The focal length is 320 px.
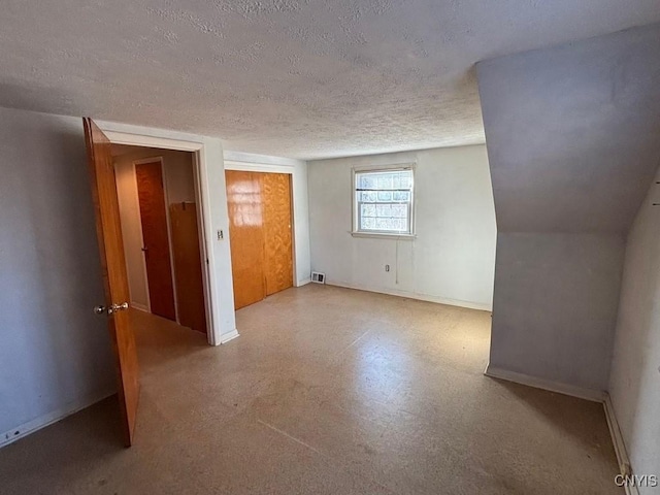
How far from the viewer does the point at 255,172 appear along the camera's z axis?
15.3ft

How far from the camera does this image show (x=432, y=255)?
181 inches

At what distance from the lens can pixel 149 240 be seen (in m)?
4.16

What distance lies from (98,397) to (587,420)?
3.61 meters

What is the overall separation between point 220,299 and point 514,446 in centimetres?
282

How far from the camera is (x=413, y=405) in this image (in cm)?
241

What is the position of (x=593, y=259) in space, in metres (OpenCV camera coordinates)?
(1.92, 0.09, 2.37)

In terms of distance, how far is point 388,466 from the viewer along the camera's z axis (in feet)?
6.14

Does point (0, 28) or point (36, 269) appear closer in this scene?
point (0, 28)

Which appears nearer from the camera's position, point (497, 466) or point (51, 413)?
point (497, 466)

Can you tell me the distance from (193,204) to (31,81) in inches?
76.3

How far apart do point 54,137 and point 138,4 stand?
1.82 m

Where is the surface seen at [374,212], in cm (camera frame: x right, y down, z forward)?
(70, -54, 506)

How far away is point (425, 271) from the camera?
4.68 meters

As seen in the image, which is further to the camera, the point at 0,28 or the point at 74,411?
the point at 74,411

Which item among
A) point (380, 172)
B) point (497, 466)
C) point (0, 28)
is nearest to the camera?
point (0, 28)

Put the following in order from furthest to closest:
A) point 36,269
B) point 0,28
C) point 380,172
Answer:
point 380,172 → point 36,269 → point 0,28

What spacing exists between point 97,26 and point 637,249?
2938mm

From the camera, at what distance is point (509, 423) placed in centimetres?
220

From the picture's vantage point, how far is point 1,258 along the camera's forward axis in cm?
207

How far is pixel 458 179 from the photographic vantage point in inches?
166

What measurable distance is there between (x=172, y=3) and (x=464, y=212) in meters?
3.97

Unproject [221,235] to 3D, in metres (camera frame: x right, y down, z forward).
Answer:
(-1.15, -0.12, 3.42)
